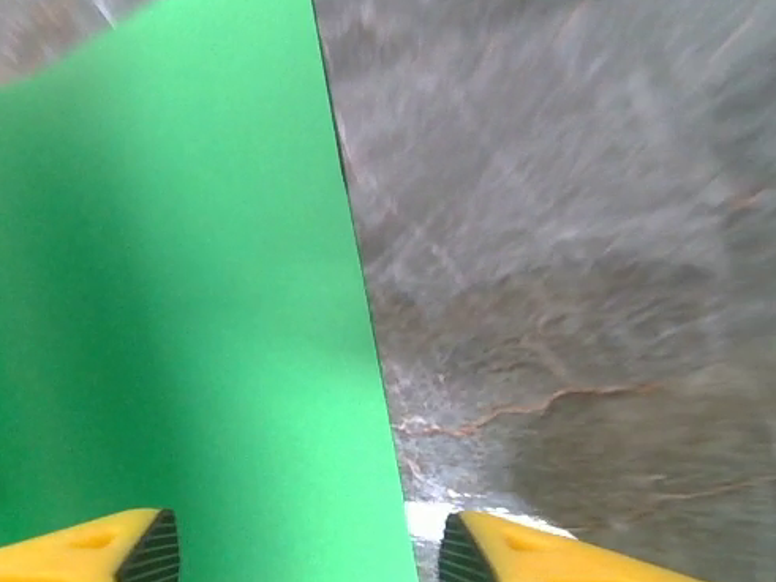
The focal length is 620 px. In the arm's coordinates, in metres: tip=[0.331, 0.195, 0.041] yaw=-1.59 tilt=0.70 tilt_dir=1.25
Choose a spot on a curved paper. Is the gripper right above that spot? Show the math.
Curved paper: at (127, 293)
Going straight down, the gripper lands at: (396, 468)
Gap right in the picture ≈ -0.072 m
Gap up in the picture ≈ 0.023 m
Picture right, in the arm's axes = (cos(yaw), sin(yaw)) = (cos(-1.59), sin(-1.59)) = (-0.019, -1.000)
Picture up, in the arm's axes = (-sin(yaw), cos(yaw)) = (1.000, -0.019)
Move = gap right × picture right + gap up × picture up = -0.072 × (-0.019, -1.000) + 0.023 × (1.000, -0.019) = (0.024, 0.072) m
New position = tip + move = (0.331, 0.195) + (0.024, 0.072) = (0.355, 0.267) m
Distance to move = √(0.024² + 0.072²) = 0.076 m
Lined up (within 0.02 m)? 0.076 ≥ 0.02, so no
